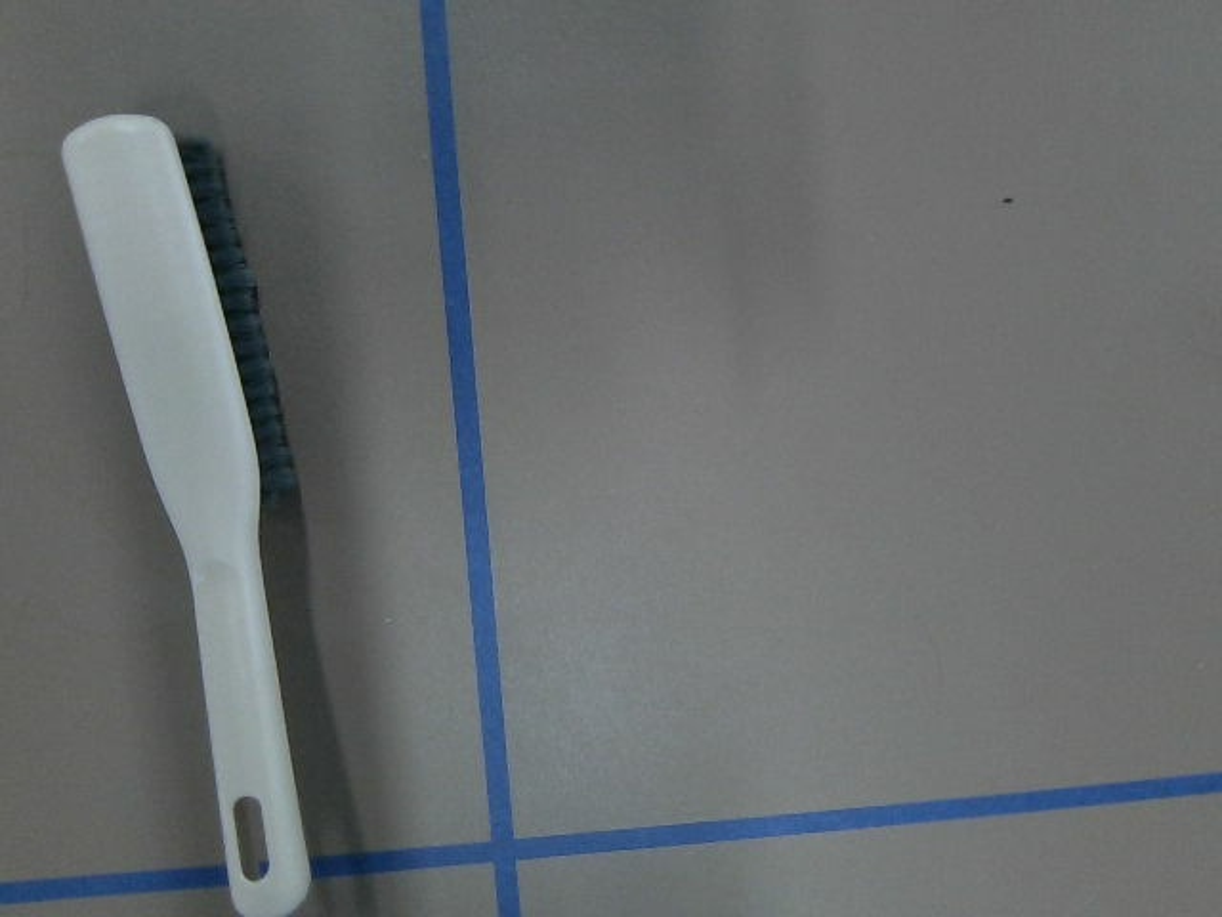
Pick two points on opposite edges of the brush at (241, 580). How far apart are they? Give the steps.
True span ≈ 27.1 cm
Edges: (135, 116), (309, 877)
Apparent span = √((309 − 135)² + (877 − 116)²) = 781 px
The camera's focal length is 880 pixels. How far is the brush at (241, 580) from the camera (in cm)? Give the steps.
Distance = focal length × true span / apparent span = 880 × 27.1 / 781 = 30.5 cm
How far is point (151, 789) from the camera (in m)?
0.379
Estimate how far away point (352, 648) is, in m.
0.376
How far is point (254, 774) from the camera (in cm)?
30.8
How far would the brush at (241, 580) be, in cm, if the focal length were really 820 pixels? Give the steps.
Distance = focal length × true span / apparent span = 820 × 27.1 / 781 = 28.5 cm
